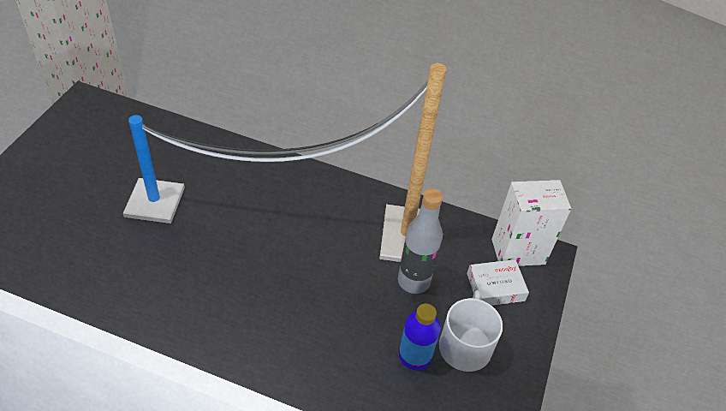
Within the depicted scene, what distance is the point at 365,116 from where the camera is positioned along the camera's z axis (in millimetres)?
2549

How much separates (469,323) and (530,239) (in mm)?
185

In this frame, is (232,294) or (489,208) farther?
(489,208)

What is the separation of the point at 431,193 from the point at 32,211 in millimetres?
750

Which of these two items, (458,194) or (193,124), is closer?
(193,124)

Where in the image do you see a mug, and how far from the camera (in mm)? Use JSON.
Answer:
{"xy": [473, 330], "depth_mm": 1197}

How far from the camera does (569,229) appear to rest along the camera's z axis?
227.2 centimetres

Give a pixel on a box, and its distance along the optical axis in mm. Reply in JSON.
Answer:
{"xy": [498, 282], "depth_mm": 1236}

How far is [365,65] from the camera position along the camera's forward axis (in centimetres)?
274.1

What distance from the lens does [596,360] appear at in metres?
1.96

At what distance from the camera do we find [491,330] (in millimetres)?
1166

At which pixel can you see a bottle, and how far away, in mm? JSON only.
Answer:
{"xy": [419, 337], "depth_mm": 1073}

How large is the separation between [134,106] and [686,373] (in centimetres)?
161.9

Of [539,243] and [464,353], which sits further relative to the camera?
[539,243]

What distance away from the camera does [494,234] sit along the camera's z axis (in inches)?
51.86

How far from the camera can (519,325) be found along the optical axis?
1.22m

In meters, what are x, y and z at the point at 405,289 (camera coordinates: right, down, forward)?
(0.075, 0.150, 1.243)

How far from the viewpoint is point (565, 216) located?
1.20 metres

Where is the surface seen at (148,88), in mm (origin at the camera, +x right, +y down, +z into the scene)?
(-786, -428, 2564)

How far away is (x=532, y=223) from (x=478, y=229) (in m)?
0.16
